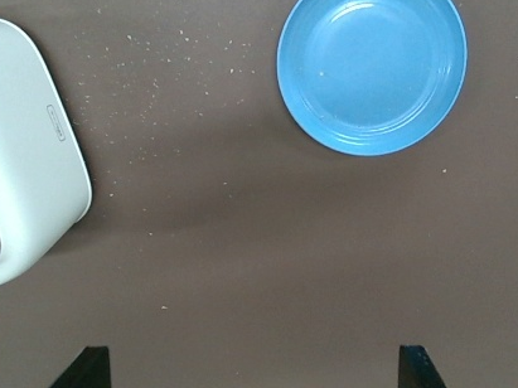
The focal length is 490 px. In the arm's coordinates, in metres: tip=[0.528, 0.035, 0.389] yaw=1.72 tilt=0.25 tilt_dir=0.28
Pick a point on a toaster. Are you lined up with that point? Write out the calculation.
Toaster: pixel (20, 117)
Spot straight below the gripper: (265, 109)
Gap right in the picture ≈ -0.213 m
Gap up in the picture ≈ 0.021 m
Picture right, in the arm's axes = (cos(yaw), sin(yaw)) = (cos(1.72), sin(1.72)) = (-0.149, 0.989)
Picture up, in the arm's axes = (-sin(yaw), cos(yaw)) = (-0.989, -0.149)
Move = gap right × picture right + gap up × picture up = -0.213 × (-0.149, 0.989) + 0.021 × (-0.989, -0.149) = (0.011, -0.214) m
Target = tip + move = (0.528, 0.035) + (0.011, -0.214) = (0.539, -0.179) m
Length of the move = √(0.011² + (-0.214)²) = 0.214 m
Lined up (within 0.02 m)? 0.214 ≥ 0.02, so no
